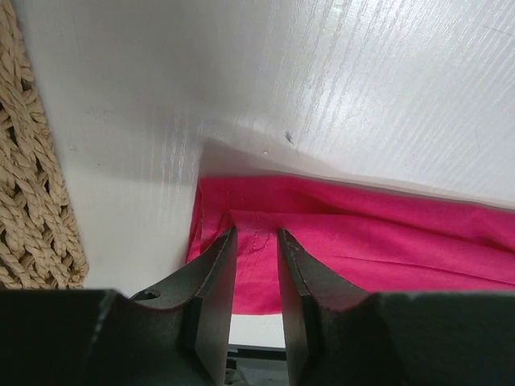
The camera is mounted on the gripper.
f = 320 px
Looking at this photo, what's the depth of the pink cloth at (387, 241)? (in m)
Measured from the camera, the pink cloth at (387, 241) is 0.172 metres away.
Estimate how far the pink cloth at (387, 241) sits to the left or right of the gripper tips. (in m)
The off-center distance of the pink cloth at (387, 241) from the gripper centerline is 0.072 metres right.
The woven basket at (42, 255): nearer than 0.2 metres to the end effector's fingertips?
yes
